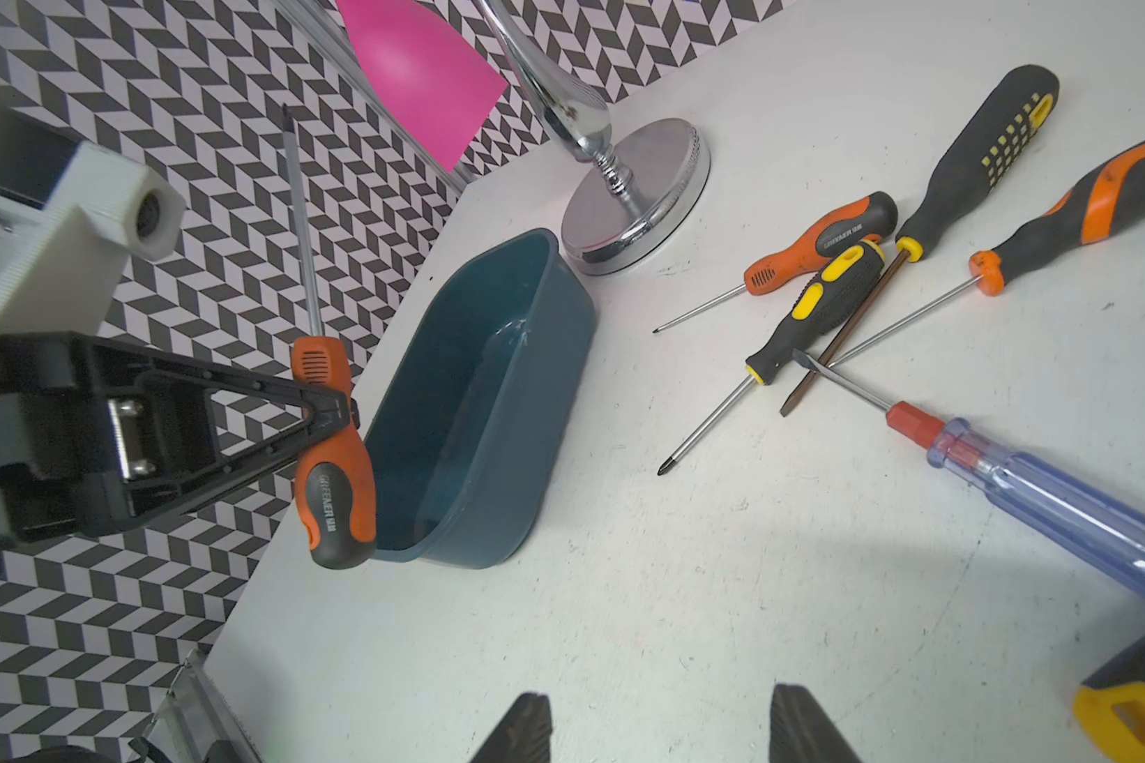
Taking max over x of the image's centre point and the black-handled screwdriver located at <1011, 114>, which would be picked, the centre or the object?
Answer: the object
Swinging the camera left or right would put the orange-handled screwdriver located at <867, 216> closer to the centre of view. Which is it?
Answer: right
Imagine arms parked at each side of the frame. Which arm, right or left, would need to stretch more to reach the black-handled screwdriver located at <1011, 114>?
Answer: left
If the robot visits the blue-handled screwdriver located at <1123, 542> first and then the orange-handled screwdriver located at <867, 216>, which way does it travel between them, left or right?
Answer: left
